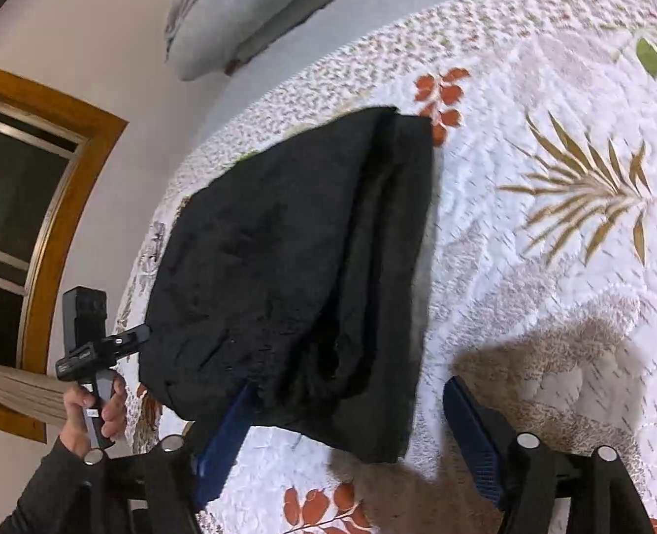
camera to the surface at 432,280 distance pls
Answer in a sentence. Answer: The camera is 15.8 cm from the surface at 432,280.
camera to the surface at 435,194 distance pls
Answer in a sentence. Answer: The camera is 17.5 cm from the surface at 435,194.
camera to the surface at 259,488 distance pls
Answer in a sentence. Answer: The camera is 18.1 cm from the surface at 259,488.
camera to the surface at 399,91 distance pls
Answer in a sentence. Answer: The camera is 24.9 cm from the surface at 399,91.
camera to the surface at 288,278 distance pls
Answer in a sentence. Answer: The camera is 13.7 cm from the surface at 288,278.
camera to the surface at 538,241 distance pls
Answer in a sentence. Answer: The camera is 11.8 cm from the surface at 538,241.
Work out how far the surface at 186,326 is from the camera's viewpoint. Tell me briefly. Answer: 20.6 cm from the camera.
